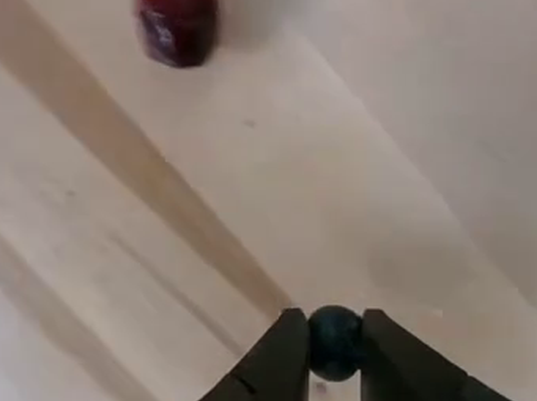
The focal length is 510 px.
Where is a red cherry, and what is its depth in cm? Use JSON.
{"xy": [177, 7], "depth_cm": 10.3}
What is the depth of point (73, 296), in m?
0.13
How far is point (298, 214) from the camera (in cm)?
12.4
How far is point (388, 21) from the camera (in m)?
0.12
